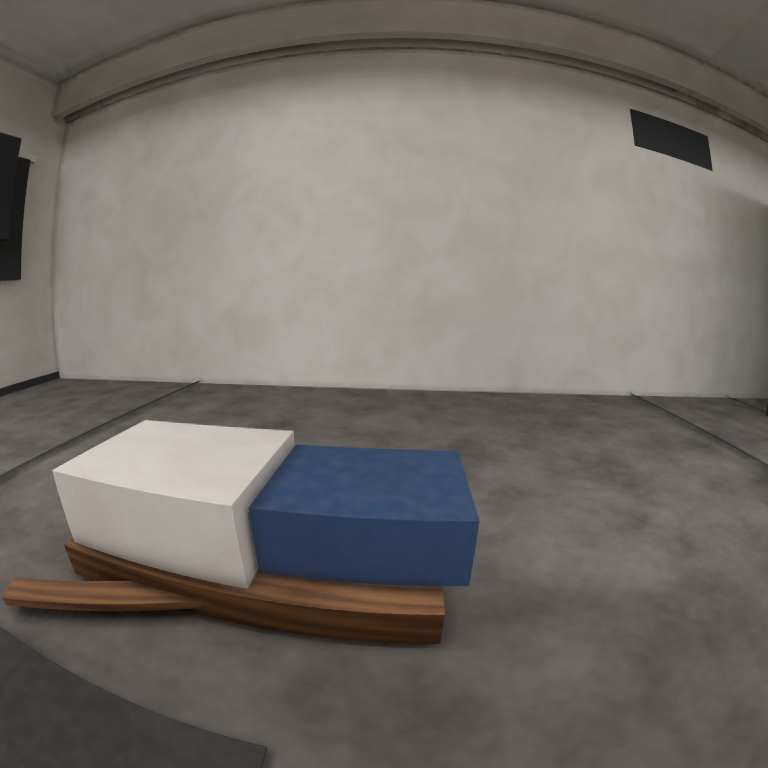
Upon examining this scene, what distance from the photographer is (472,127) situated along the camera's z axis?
258.3 cm

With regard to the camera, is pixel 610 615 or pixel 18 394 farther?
pixel 18 394

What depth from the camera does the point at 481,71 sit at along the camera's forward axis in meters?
2.451

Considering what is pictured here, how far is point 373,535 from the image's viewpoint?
75.4 cm

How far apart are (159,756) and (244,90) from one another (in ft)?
13.095

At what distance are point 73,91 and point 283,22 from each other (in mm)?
2449

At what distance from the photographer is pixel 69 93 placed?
233.0 centimetres

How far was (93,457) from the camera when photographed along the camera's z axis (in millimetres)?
827

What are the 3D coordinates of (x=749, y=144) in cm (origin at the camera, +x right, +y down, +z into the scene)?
(392.7, -257.3, 226.3)

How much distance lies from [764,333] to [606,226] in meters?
2.332

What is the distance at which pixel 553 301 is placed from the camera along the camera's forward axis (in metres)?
2.847

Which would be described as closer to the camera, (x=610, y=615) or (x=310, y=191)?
(x=610, y=615)

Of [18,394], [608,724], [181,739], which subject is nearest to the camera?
[181,739]

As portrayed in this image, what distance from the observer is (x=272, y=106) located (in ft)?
8.596

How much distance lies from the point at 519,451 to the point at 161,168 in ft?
12.034

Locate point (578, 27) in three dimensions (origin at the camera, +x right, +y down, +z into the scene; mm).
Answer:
(1662, -3046, 2025)

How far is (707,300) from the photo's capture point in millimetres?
2712

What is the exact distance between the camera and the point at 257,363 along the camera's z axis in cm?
310.4

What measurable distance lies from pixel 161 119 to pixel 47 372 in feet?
9.376

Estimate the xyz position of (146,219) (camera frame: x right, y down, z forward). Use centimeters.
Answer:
(-217.0, -150.3, 288.2)

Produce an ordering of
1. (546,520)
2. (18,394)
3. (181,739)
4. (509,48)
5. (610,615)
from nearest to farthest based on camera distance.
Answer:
1. (181,739)
2. (610,615)
3. (546,520)
4. (509,48)
5. (18,394)

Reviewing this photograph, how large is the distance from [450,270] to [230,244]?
179.6 centimetres

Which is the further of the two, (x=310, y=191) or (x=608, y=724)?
(x=310, y=191)
